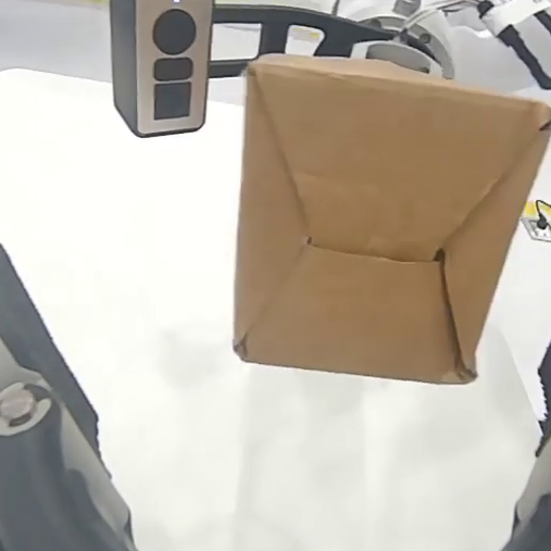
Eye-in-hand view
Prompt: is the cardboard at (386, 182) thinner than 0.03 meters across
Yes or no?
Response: No

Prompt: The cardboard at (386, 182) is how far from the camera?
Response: About 13.5 centimeters

